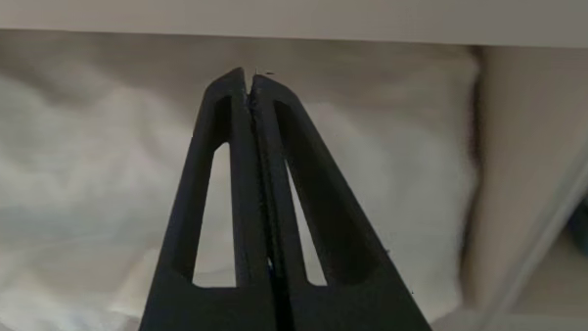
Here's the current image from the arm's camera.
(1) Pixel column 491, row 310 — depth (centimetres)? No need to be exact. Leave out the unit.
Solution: 81
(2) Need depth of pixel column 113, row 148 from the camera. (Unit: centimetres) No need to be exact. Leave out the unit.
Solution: 71
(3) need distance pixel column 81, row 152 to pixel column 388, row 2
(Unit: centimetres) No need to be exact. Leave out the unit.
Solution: 41
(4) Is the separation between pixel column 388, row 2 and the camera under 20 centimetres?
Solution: No
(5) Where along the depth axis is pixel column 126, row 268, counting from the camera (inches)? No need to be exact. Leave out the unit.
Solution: 30
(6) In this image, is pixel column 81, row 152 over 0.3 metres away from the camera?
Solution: Yes
